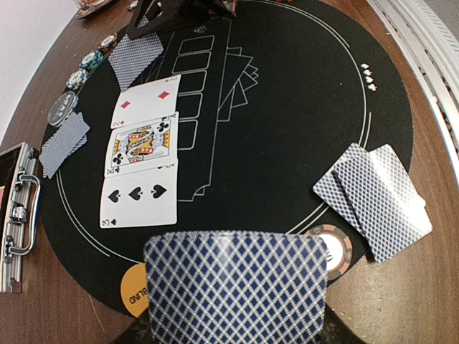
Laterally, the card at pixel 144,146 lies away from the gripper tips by 9 cm left.
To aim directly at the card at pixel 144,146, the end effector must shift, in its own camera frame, up.
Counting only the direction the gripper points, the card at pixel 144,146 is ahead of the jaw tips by 16 cm.
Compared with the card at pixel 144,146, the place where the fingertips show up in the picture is lower.
